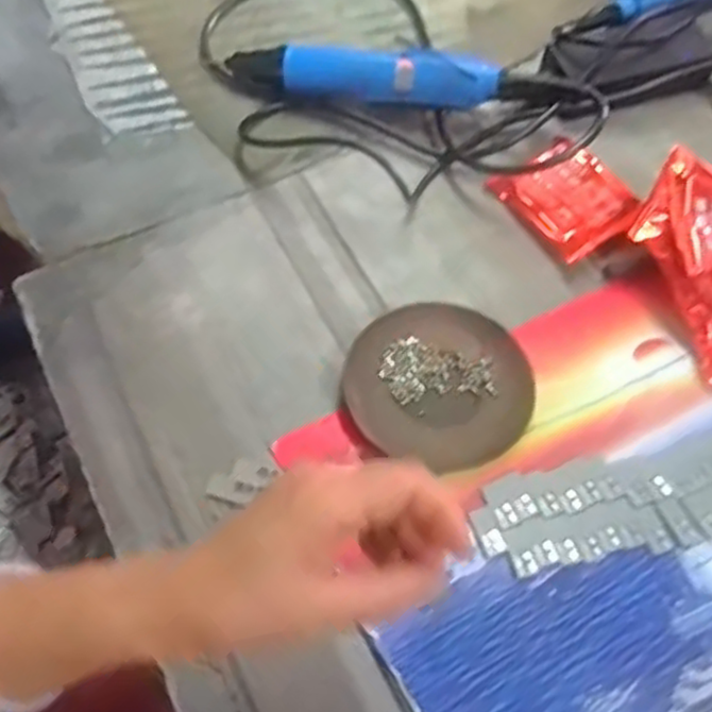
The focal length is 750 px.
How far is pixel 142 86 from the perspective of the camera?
24.23 inches

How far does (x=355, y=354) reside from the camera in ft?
1.587

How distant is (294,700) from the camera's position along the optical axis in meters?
0.393

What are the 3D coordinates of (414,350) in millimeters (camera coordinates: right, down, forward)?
(39, -4, 492)

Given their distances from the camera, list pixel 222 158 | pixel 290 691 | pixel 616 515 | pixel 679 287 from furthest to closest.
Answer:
pixel 222 158, pixel 679 287, pixel 616 515, pixel 290 691

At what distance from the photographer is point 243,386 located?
48.1 cm

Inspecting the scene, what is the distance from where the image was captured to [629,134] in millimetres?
597

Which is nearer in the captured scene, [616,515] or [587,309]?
[616,515]

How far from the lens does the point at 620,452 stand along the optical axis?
0.469m

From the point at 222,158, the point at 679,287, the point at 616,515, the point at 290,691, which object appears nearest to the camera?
the point at 290,691

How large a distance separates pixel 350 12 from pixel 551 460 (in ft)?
1.481

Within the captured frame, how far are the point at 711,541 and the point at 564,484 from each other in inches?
3.57

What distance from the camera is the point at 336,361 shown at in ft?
1.583

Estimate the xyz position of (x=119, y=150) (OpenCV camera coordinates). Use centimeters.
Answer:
(-18.2, -15.8, 57.7)

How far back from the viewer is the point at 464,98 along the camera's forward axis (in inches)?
22.54

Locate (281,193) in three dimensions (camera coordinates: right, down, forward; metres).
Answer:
(-0.056, -0.122, 0.563)

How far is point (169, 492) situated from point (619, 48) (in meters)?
0.481

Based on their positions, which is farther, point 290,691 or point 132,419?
point 132,419

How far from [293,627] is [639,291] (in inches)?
14.03

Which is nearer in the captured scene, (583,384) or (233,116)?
(583,384)

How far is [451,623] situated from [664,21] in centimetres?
51.4

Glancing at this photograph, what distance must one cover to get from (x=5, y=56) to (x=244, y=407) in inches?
15.35

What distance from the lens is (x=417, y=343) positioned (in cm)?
49.4
